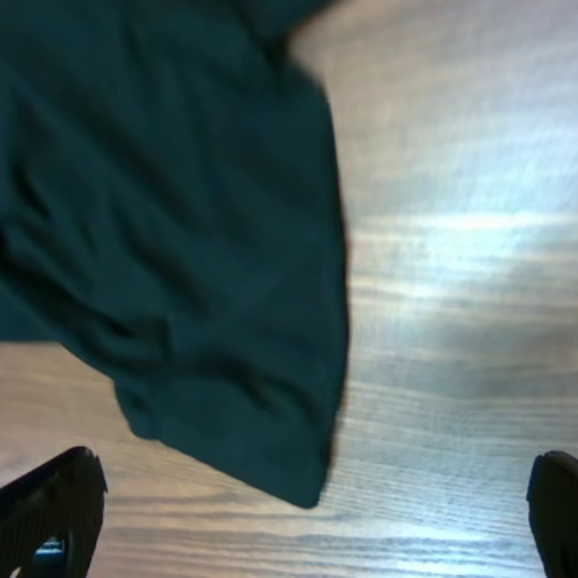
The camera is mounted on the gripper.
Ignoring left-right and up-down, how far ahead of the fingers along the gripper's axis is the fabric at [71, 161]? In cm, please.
26.4 cm.
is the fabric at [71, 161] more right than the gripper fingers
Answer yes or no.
No.
